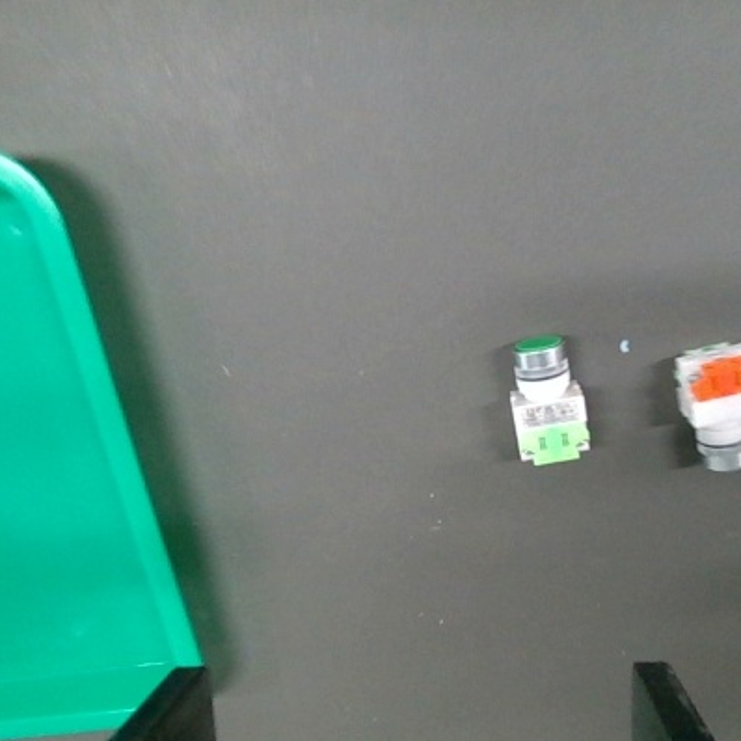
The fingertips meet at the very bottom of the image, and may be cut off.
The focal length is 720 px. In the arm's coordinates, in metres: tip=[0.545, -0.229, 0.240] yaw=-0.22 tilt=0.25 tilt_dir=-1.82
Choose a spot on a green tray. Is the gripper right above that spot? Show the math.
Green tray: at (28, 617)
Where the gripper would land: (453, 406)
Error right in the image ≈ -0.266 m
Error up in the image ≈ -0.130 m
Image right, in the arm's axes = (cos(yaw), sin(yaw)) = (cos(-0.22), sin(-0.22)) = (0.976, -0.218)
Image up, in the arm's axes = (-sin(yaw), cos(yaw)) = (0.218, 0.976)
Move = error right * image right + error up * image up = -0.266 * (0.976, -0.218) + (-0.130) * (0.218, 0.976) = (-0.288, -0.069) m
Target = tip + move = (0.545, -0.229) + (-0.288, -0.069) = (0.257, -0.298) m
Distance to move = sqrt((-0.288)^2 + (-0.069)^2) = 0.296 m
Lined up (within 0.02 m)? 0.296 >= 0.02, so no
